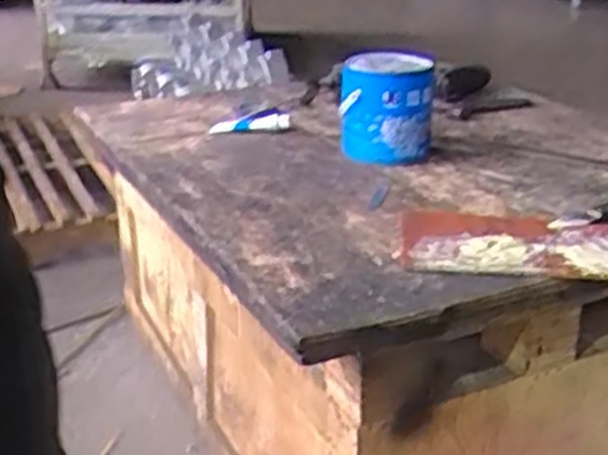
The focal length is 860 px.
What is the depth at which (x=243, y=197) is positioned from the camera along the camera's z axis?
1342 mm

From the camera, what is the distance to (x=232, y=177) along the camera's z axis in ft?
4.72

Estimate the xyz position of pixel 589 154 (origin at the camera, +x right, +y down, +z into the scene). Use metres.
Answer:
(0.555, -0.143, 1.657)

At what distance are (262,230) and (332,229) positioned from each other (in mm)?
98

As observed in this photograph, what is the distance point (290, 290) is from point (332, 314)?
7.1 cm

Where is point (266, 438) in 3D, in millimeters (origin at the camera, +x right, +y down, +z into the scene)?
(-59, 327, 1340)

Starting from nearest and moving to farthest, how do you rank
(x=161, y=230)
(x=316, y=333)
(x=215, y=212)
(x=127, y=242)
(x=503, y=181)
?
1. (x=316, y=333)
2. (x=215, y=212)
3. (x=503, y=181)
4. (x=161, y=230)
5. (x=127, y=242)

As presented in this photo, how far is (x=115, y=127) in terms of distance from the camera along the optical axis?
5.592 ft

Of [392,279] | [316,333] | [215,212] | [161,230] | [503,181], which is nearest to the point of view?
[316,333]

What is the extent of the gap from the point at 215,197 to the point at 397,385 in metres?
0.45

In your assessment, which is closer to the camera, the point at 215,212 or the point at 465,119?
the point at 215,212

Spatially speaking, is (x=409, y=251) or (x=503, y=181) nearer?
(x=409, y=251)

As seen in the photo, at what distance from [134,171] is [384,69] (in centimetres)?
46.9

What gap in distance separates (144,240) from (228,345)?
1.506ft

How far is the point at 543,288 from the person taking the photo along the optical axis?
1118 millimetres

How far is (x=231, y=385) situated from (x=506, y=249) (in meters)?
0.54

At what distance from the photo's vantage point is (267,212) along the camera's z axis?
1.28m

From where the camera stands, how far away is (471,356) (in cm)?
119.6

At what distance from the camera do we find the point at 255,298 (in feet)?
3.39

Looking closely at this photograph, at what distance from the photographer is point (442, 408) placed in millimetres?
1089

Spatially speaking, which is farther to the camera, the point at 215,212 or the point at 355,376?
the point at 215,212

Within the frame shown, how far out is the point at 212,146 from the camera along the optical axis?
1.58 meters

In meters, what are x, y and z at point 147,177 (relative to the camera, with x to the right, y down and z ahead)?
(-0.252, -0.082, 1.399)
